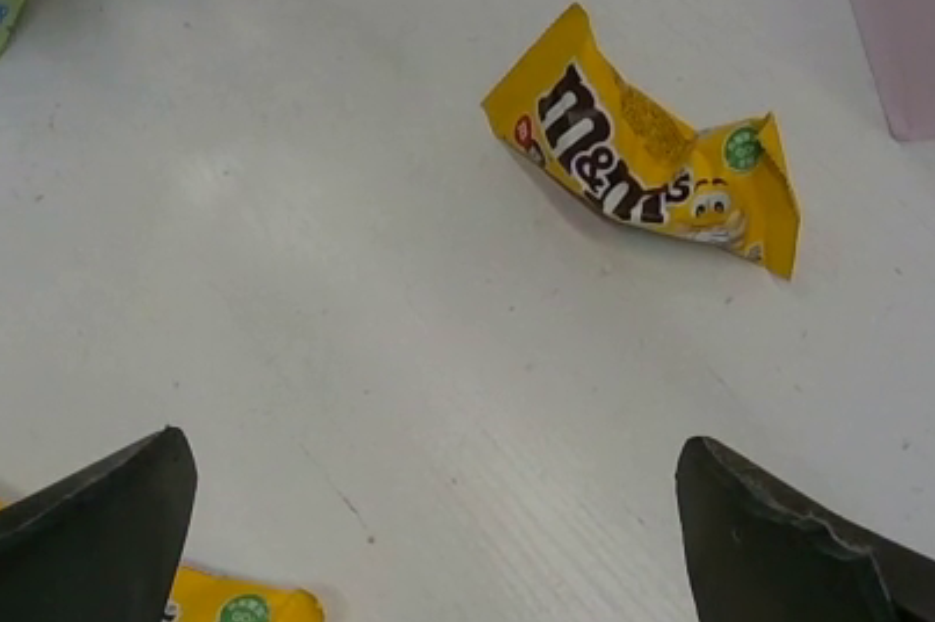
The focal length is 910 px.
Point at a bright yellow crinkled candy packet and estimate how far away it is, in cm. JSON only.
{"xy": [660, 175], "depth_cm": 33.6}
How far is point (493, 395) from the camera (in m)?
0.329
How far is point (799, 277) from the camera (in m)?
0.346
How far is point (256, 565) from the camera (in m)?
0.308
